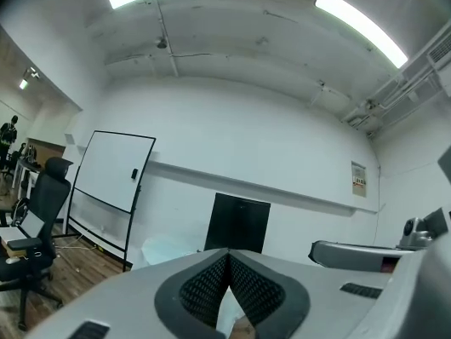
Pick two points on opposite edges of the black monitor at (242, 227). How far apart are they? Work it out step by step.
Real size ≈ 39.6 cm
Edge pixels: (209, 220), (265, 232)
Size in pixels = √((265 - 209)² + (232 - 220)²) = 57 px
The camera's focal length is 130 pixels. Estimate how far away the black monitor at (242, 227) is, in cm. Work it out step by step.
Depth = focal length × real size / size in pixels = 130 × 39.6 / 57 = 90.3 cm
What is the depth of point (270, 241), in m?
1.416
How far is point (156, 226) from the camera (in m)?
1.420
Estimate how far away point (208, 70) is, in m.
1.583
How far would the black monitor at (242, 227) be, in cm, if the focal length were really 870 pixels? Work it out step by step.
Depth = focal length × real size / size in pixels = 870 × 39.6 / 57 = 604.4 cm
